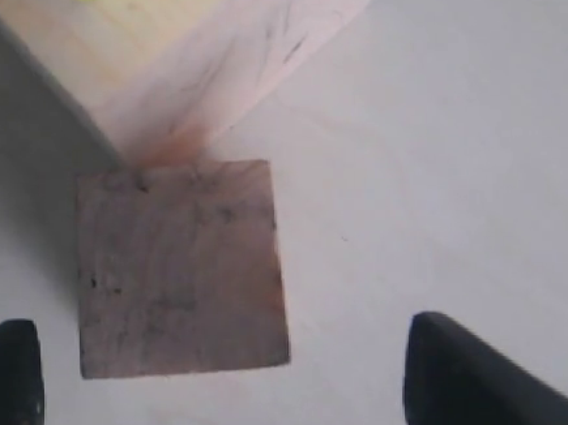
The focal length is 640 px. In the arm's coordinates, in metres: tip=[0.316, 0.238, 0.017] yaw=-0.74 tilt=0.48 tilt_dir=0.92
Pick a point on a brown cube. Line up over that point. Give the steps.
Brown cube: at (182, 274)
Spot straight below the gripper: (224, 365)
Gap right in the picture: about -0.007 m
Gap up in the picture: about 0.017 m
Picture right, in the arm's axes = (cos(yaw), sin(yaw)) = (cos(-0.74), sin(-0.74)) = (0.738, -0.674)
Picture up, in the arm's axes = (-sin(yaw), cos(yaw)) = (0.674, 0.738)
Move = gap right * picture right + gap up * picture up = -0.007 * (0.738, -0.674) + 0.017 * (0.674, 0.738) = (0.006, 0.017) m
Target = tip + move = (0.316, 0.238) + (0.006, 0.017) = (0.322, 0.255) m
Length of the move = sqrt(0.006^2 + 0.017^2) = 0.018 m
Already lined up (within 0.02 m)? 0.018 < 0.02, so yes
